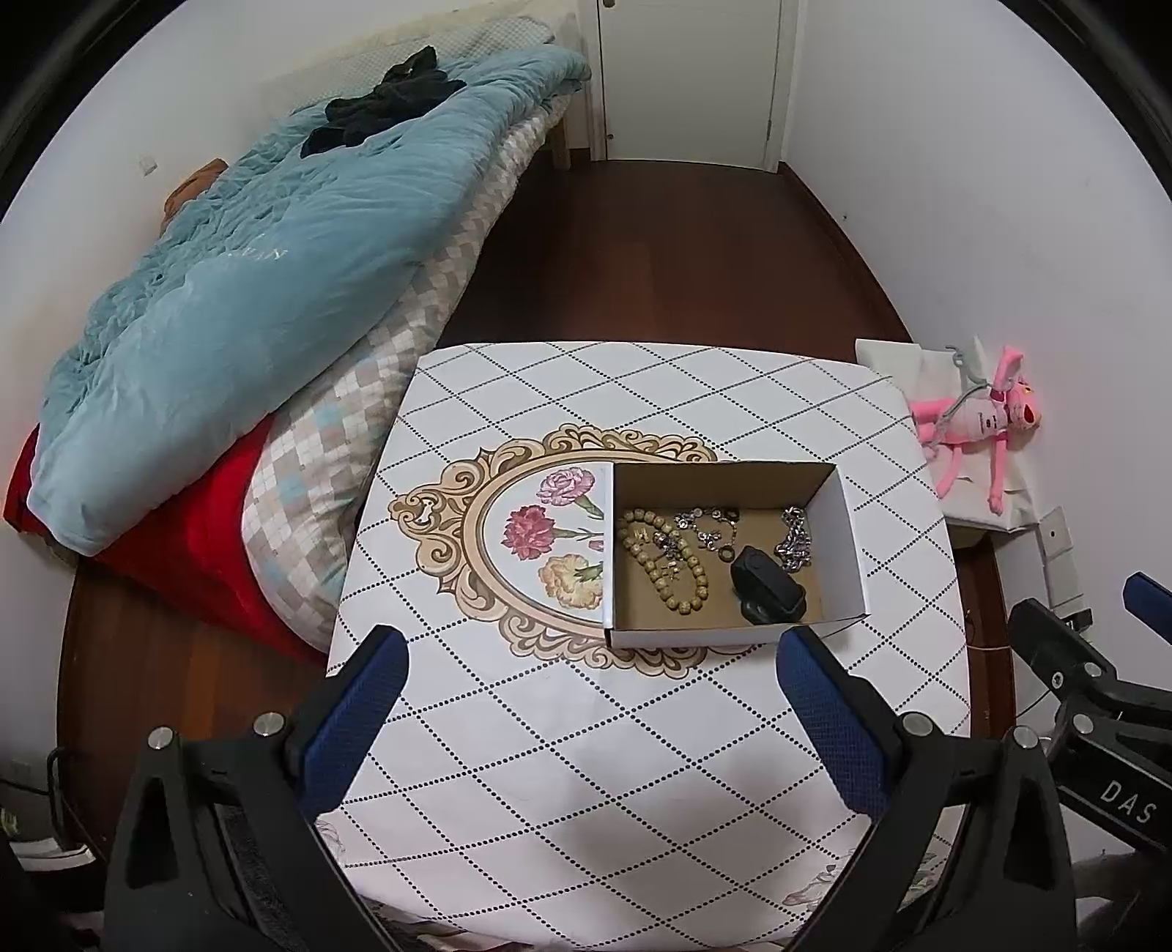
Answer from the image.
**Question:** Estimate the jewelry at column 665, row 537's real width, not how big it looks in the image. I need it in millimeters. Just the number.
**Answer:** 39

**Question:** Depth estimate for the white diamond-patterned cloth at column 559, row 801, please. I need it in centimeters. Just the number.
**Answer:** 27.1

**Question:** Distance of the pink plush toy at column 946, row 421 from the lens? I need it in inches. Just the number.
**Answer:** 26.0

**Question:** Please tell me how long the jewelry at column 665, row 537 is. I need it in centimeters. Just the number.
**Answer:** 9.7

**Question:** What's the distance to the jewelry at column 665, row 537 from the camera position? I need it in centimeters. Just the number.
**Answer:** 35.5

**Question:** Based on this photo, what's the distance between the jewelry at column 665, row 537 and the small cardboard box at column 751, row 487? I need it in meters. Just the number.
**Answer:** 0.079

